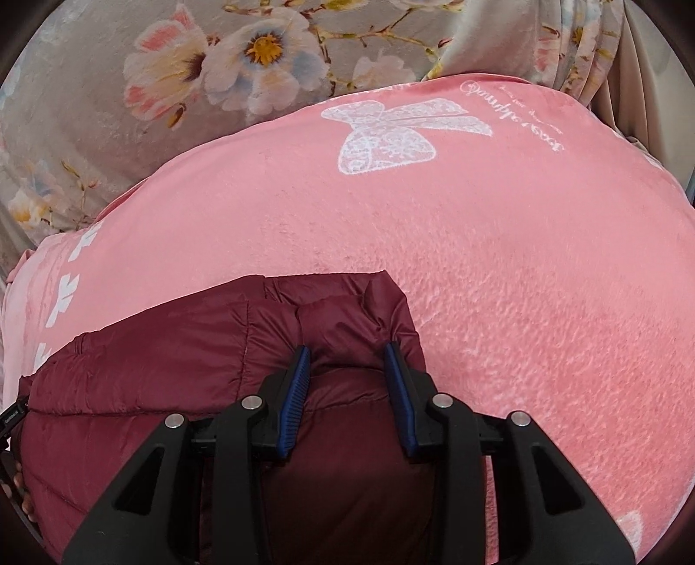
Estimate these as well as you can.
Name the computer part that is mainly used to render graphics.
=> The GPU (graphics card)
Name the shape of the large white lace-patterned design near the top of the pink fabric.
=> A bow
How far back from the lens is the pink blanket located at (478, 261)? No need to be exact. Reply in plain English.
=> The camera is separated from the pink blanket located at (478, 261) by 15 cm.
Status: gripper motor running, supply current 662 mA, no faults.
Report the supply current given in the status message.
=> 662 mA
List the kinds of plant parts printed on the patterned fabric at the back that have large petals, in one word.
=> Flowers
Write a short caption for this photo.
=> Gripper over maroon quilted fabric on pink cloth
